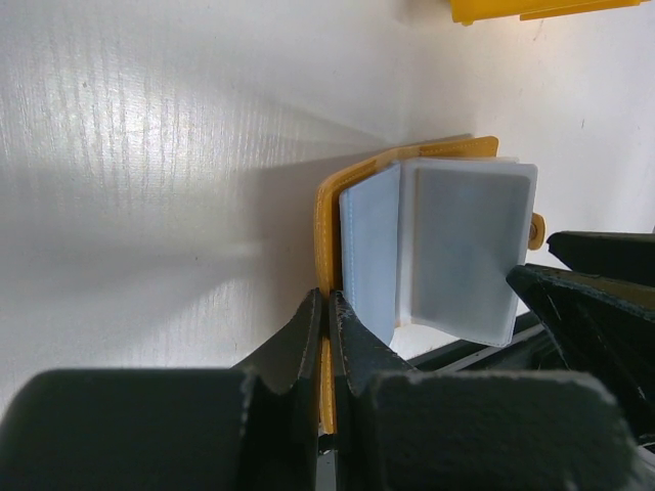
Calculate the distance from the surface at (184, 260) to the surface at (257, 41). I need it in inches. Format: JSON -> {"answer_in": 3.2}
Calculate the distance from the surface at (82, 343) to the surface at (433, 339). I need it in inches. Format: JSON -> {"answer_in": 8.2}
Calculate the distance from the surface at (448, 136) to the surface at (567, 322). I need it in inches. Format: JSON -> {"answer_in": 4.4}
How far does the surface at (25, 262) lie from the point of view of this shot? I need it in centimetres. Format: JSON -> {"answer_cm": 11.5}
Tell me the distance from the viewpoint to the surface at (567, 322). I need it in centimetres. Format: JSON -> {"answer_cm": 16.4}
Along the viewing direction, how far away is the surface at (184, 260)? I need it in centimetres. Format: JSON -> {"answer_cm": 14.5}
